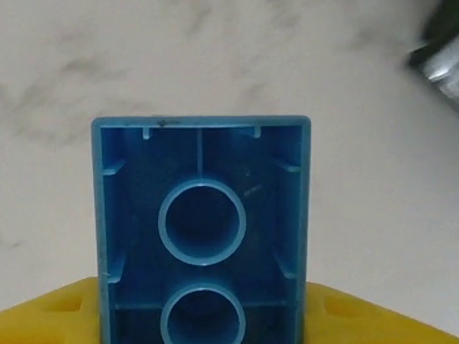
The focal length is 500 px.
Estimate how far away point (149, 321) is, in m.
0.09
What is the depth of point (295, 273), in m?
0.08
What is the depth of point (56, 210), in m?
0.16
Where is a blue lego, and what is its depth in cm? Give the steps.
Position in the image: (202, 198)
Opposite edges: (101, 289), (304, 289)
Apparent size = 304 − 101 = 203 px
True size ≈ 3.3 cm
Depth = focal length × true size / apparent size = 500 × 3.3 / 203 = 8.1 cm
